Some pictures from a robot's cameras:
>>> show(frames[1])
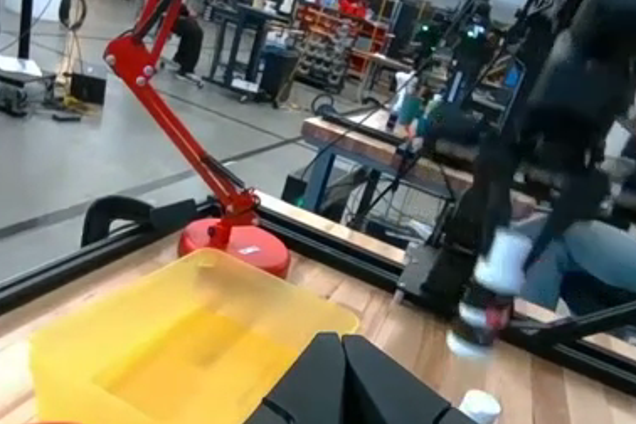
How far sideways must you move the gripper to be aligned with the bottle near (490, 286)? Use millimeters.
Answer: 139 millimeters right, more or less.
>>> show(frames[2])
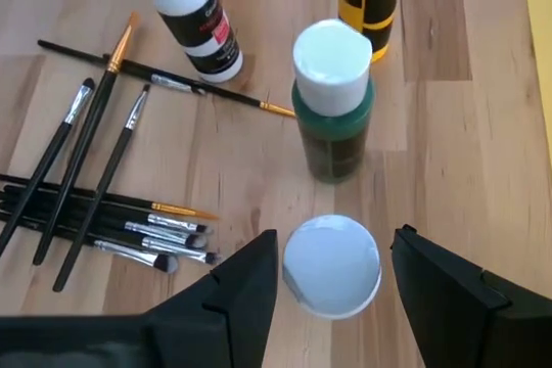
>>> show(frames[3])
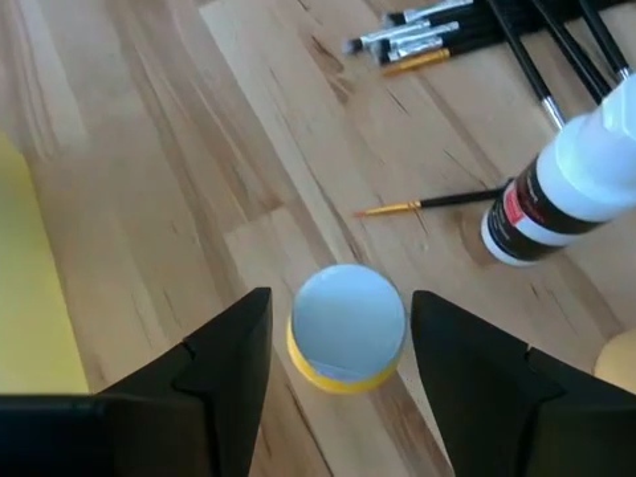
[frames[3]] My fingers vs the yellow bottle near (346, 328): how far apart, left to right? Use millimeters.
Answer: Roughly 1 millimeter left.
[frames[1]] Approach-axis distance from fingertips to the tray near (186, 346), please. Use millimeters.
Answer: 382 millimeters ahead.
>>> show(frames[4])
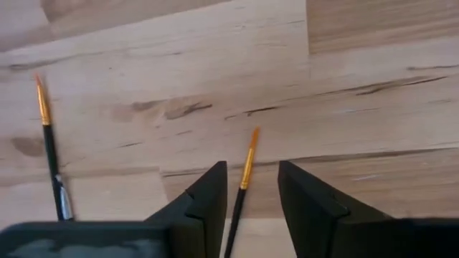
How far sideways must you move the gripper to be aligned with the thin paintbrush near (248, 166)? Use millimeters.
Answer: Around 2 millimeters left.
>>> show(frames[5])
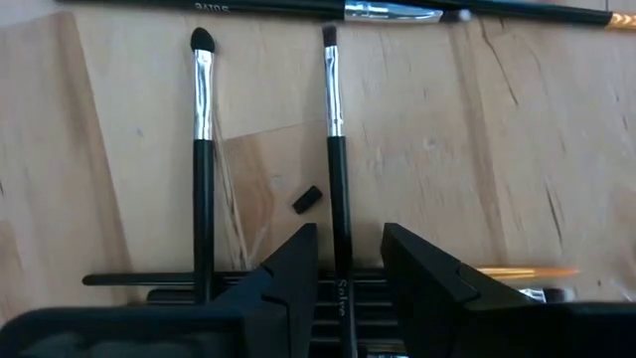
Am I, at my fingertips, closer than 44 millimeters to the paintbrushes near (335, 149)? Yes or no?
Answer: yes
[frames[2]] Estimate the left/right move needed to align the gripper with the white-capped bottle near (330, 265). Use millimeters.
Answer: Looks like 4 millimeters left.
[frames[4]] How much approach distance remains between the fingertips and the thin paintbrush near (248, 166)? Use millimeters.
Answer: That'd be 28 millimeters.
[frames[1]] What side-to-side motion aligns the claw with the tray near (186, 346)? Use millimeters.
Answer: Approximately 111 millimeters left.
